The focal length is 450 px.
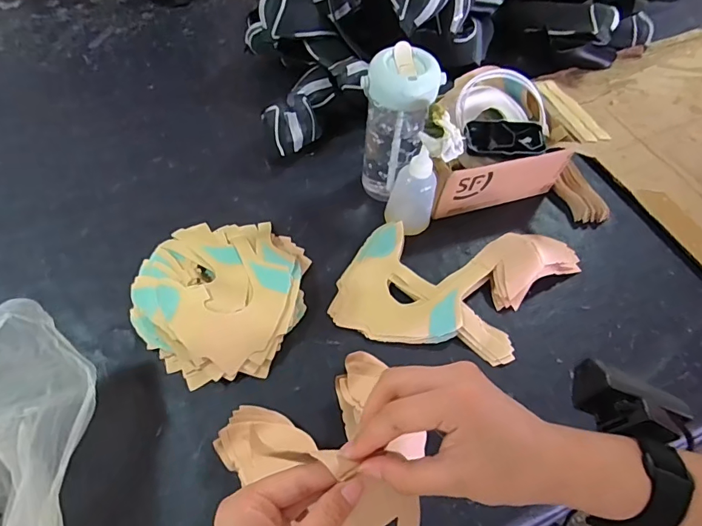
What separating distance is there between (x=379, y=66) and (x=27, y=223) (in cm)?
53.2

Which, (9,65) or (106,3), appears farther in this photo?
(106,3)

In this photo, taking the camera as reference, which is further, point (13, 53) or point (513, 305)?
point (13, 53)

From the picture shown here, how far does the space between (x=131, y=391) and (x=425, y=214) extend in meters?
0.44

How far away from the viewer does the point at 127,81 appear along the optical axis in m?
0.80

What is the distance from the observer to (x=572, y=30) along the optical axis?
83.0cm

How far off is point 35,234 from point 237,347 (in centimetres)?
35.4

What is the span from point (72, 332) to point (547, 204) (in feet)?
2.28

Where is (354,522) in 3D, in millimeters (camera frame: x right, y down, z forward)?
(2, 161, 277)

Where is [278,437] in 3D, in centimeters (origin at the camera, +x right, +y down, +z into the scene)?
(-7.3, 17.7, 45.3)

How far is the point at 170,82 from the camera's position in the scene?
801 mm

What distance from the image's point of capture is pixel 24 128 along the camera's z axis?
717 millimetres

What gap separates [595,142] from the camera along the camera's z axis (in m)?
0.76

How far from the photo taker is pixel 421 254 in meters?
0.64

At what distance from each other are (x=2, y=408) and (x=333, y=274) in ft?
1.27

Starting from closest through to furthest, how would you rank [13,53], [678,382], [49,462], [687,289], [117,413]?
[49,462] < [117,413] < [678,382] < [687,289] < [13,53]

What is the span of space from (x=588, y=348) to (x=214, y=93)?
28.40 inches

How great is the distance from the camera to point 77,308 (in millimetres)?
570

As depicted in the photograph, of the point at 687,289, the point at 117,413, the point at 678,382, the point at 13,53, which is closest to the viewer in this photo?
the point at 117,413

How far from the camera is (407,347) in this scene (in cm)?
56.2

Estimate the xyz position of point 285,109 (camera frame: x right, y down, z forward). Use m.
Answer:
(-0.096, -0.224, 0.656)

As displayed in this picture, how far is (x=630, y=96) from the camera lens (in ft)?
2.75

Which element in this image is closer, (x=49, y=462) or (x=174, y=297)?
(x=49, y=462)
